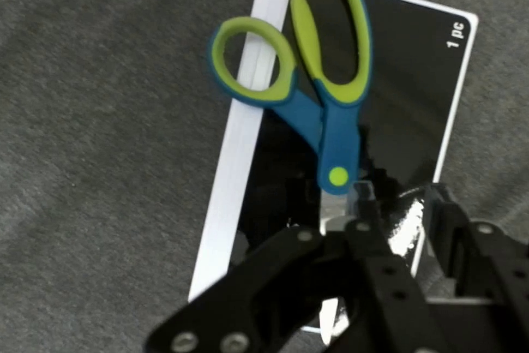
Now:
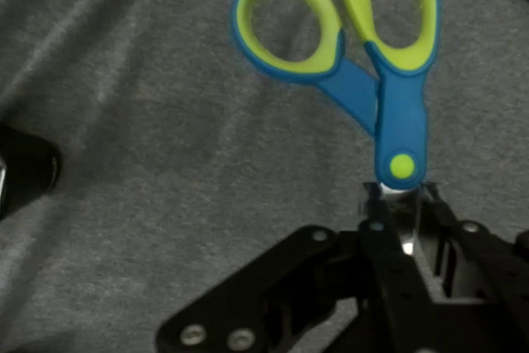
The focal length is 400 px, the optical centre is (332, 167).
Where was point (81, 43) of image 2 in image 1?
out of view
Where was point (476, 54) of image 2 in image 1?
out of view
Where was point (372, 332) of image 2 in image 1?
on the gripper
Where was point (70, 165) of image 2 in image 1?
out of view
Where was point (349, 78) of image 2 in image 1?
moved
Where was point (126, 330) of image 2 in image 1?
out of view
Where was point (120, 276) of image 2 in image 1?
out of view
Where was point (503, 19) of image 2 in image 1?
out of view
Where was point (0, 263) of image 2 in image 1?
out of view
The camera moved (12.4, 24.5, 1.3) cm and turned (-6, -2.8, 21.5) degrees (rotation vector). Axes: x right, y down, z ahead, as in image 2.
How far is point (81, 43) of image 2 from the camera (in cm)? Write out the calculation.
Same point in image 1: out of view, so can't triangulate
Depth ≈ 24.5 cm
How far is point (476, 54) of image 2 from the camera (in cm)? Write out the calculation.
Same point in image 1: out of view, so can't triangulate
Depth ≈ 26.8 cm
